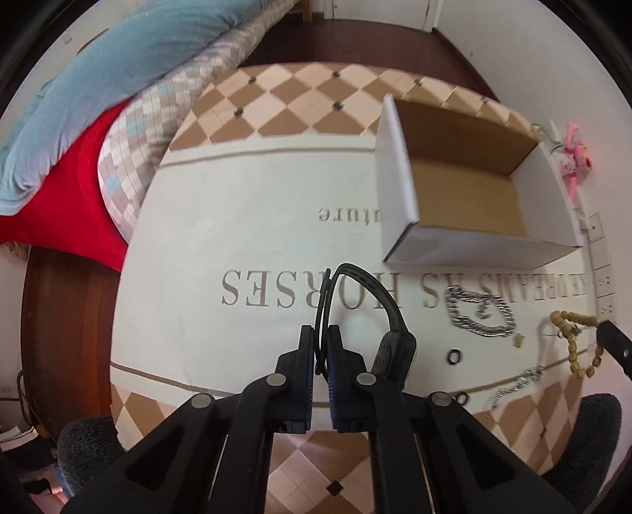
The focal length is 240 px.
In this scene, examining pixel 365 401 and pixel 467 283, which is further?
pixel 467 283

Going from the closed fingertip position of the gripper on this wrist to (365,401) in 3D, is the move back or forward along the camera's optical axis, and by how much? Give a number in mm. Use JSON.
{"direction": "back", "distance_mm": 63}

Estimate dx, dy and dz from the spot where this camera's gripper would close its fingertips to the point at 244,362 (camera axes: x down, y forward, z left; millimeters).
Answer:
(37, 41, 56)

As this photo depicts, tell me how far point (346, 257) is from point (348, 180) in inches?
2.92

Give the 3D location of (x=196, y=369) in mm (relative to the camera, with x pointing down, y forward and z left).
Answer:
(83, 170, 100)

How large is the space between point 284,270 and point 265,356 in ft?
0.225

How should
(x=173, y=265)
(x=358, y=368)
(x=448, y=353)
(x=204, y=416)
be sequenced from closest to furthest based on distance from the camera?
(x=204, y=416), (x=358, y=368), (x=448, y=353), (x=173, y=265)

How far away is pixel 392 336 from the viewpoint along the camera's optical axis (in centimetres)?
11.7

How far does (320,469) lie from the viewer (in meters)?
0.146

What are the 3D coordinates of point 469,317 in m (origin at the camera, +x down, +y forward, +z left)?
(0.041, 0.174, -0.129)

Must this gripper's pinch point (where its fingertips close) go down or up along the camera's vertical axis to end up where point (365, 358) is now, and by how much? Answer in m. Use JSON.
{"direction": "down", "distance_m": 0.032}

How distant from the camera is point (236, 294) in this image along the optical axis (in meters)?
0.186

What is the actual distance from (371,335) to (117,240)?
1.310ft

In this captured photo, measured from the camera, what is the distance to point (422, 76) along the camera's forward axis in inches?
10.31

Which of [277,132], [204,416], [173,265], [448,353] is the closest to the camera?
[204,416]

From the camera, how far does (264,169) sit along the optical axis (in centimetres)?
21.7

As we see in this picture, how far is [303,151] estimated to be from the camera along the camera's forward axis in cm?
22.1

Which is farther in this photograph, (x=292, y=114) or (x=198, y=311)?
(x=292, y=114)

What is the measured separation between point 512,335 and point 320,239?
20.2cm

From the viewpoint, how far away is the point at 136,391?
6.40 inches

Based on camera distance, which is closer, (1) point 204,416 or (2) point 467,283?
(1) point 204,416

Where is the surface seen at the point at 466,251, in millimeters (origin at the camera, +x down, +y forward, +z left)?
(-13, 156, -110)

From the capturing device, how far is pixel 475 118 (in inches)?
6.01

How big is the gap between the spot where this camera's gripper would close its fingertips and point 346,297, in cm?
5.8

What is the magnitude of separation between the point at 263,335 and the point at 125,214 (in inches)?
10.46

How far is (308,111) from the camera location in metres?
0.239

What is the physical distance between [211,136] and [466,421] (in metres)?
0.320
